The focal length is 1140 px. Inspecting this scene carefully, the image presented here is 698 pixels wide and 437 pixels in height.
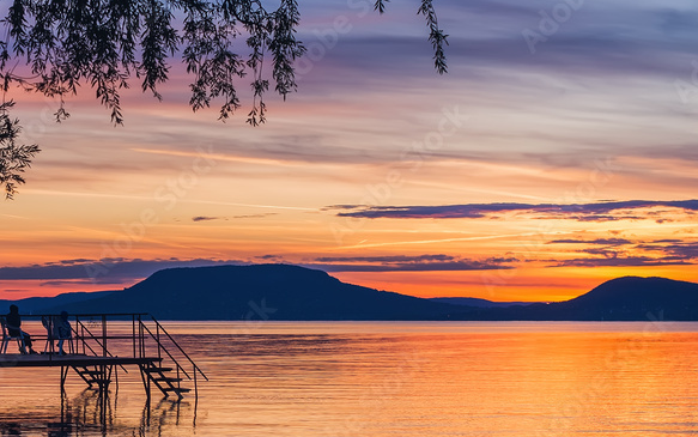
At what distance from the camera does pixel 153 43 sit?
1247cm

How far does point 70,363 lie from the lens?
156 feet

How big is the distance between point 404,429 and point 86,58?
34.8m

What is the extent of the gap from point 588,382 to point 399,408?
2875cm

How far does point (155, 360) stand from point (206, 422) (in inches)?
321

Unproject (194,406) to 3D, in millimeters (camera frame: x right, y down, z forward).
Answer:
(-7256, 8823, 53241)

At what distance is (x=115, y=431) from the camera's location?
42289mm

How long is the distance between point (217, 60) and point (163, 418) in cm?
3711

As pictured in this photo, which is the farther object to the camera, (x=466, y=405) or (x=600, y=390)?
(x=600, y=390)

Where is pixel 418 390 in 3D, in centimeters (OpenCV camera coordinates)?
(413, 1036, 6926)

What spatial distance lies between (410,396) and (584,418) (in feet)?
45.1

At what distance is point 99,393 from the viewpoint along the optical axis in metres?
58.9

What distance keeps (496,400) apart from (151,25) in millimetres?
52544

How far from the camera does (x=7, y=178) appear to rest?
19195 mm

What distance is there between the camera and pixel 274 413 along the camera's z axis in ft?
162

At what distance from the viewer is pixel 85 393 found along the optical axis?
64.5 metres

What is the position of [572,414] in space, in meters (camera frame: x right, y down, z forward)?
(10.34, 9.10, 54.01)

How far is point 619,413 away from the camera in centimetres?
5581

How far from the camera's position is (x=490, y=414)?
175ft
